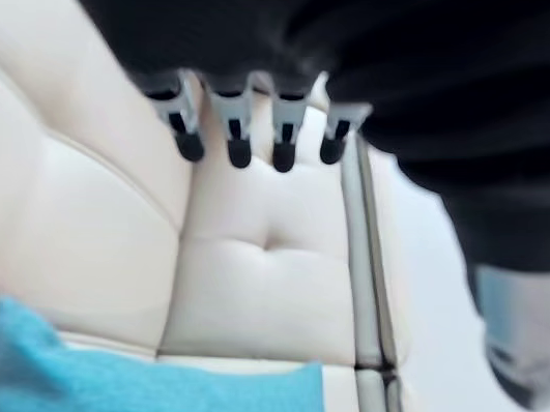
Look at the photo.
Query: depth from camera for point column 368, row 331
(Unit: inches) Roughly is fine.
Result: That's 23 inches.
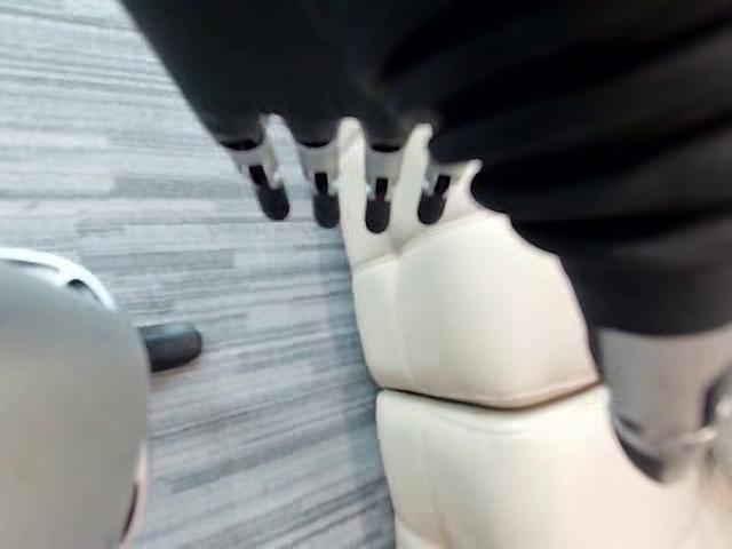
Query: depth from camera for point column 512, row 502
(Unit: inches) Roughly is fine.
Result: That's 13 inches.
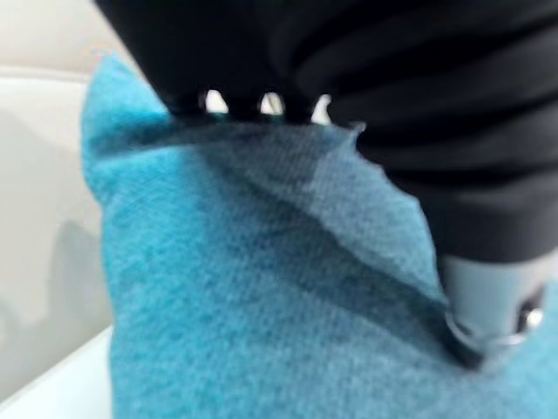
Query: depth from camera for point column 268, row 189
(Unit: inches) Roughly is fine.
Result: That's 4 inches.
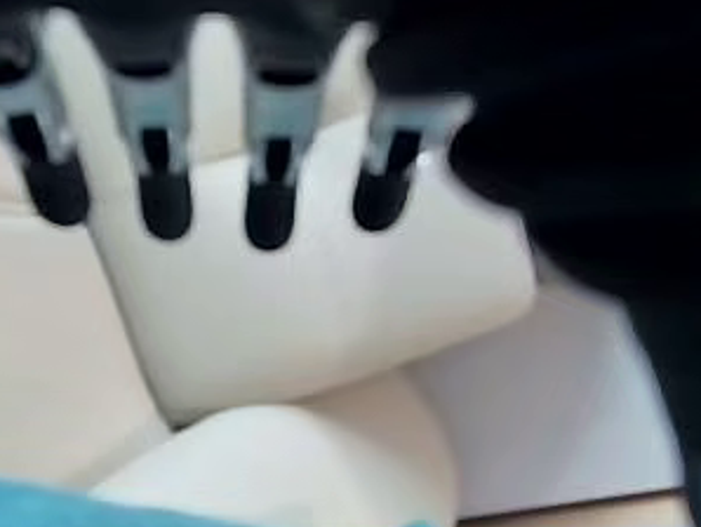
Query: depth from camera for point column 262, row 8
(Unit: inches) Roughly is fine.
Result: That's 3 inches.
